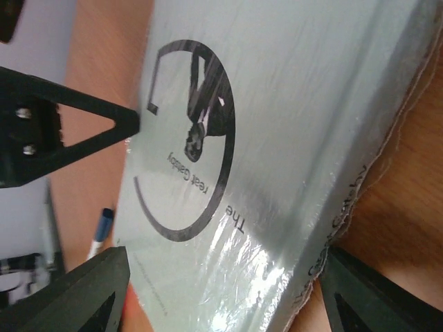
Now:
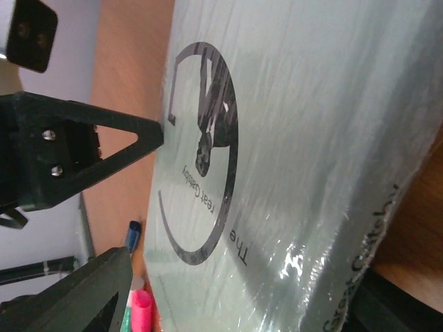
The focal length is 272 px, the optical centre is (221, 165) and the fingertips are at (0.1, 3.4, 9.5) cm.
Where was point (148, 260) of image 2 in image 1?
[121, 243]
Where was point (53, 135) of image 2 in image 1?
[28, 114]
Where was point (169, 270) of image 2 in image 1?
[149, 250]
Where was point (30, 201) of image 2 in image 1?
[0, 178]
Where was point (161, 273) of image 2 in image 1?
[139, 254]
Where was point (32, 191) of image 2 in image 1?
[2, 169]
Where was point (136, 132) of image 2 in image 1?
[114, 119]
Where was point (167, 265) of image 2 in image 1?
[146, 246]
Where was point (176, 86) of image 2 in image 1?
[158, 77]
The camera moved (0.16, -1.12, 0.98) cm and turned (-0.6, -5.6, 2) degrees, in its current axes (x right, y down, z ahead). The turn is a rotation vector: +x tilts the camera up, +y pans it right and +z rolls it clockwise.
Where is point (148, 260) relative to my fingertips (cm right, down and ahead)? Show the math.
Match in image 1: (121, 243)
Lens distortion: small
Corrected for the turn = (121, 243) rotated by (0.6, 5.6, -2) degrees = (153, 241)
Shift in y = 241 - 260 = -19 px
Pixels from centre = 241 - 165 = 76 px
Depth = (focal length * move down - pixels from centre * move ahead) / shift = (272 * (-1.12) - 76 * 0.98) / (-19) = (-304.64 - 74.48) / (-19) = -379.12 / (-19) = 20.0 cm
Right of the camera = (x - centre x) * depth / focal length = (148 - 221) * 20.0 / 272 = -5.4 cm
Down from the camera = (y - centre y) * depth / focal length = (260 - 165) * 20.0 / 272 = 7.0 cm
From the fingertips = (right, down, depth) - fingertips = (-5.4, 7.0, 20.0) - (0.1, 3.4, 9.5) = (-5.5, 3.6, 10.5) cm
Would the fingertips close on that exact spot? no
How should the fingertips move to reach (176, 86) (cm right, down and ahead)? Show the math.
Match in image 1: (158, 77)
Lens distortion: small
Corrected for the turn = (158, 77) rotated by (0.6, 5.6, -2) degrees = (182, 77)
Shift in y = 77 - 86 = -9 px, too small to triangulate
Depth by eye: about 15.6 cm
Right of the camera = (x - centre x) * depth / focal length = (176 - 221) * 15.6 / 272 = -2.6 cm
Down from the camera = (y - centre y) * depth / focal length = (86 - 165) * 15.6 / 272 = -4.5 cm
From the fingertips = (right, down, depth) - fingertips = (-2.6, -4.5, 15.6) - (0.1, 3.4, 9.5) = (-2.7, -7.9, 6.1) cm
Would the fingertips close on that exact spot? no
